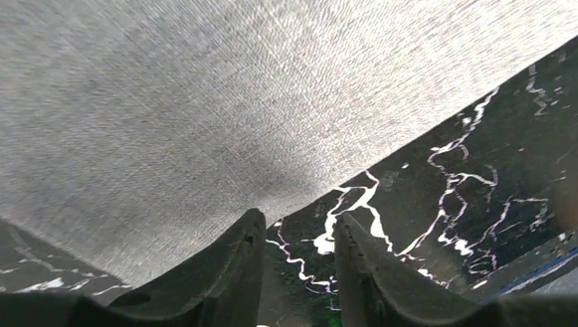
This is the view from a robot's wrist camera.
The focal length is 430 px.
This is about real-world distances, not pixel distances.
Between the spot at pixel <420, 244> and the spot at pixel <236, 10>, the distance is 18.9 centimeters.
The depth of the spot at pixel <116, 205> is 14.9 centimeters.
The picture puts the spot at pixel <550, 58> at a depth of 16.5 centimeters.
